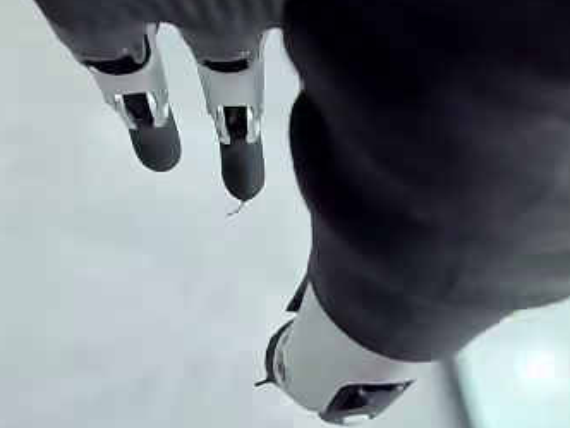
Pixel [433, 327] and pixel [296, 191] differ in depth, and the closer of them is pixel [433, 327].
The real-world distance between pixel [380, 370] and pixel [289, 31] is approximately 52 mm.
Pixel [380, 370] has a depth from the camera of 81 mm.
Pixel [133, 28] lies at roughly 97 mm from the camera.
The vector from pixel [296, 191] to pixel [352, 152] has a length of 140 mm.
